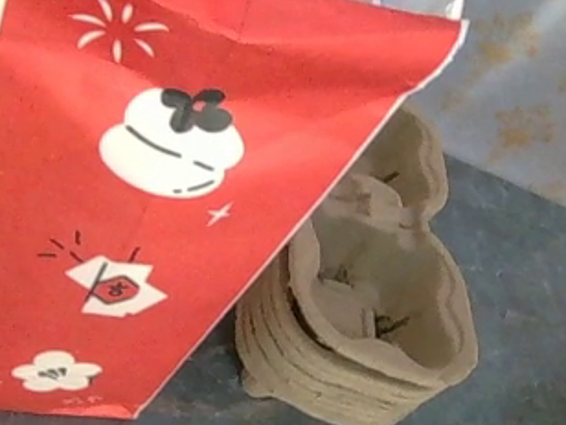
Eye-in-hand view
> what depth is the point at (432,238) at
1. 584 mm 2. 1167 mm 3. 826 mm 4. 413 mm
4
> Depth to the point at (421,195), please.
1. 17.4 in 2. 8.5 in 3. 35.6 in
1
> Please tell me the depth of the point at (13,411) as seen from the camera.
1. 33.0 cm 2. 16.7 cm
1
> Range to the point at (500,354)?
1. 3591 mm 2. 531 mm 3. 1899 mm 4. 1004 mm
2
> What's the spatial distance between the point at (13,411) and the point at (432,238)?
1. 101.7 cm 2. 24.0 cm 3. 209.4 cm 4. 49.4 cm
2
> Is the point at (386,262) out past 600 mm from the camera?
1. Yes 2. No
2
